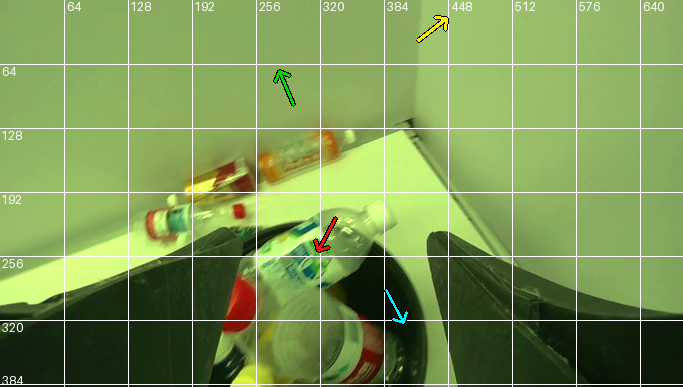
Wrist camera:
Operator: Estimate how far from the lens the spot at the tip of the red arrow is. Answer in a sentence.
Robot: Its depth is about 31.0 cm.
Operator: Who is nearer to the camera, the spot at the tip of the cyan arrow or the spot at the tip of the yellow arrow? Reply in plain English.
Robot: Should be the spot at the tip of the cyan arrow.
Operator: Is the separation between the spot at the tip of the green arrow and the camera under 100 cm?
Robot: Yes.
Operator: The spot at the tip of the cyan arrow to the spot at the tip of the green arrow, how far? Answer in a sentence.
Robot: That's roughly 48.8 cm.
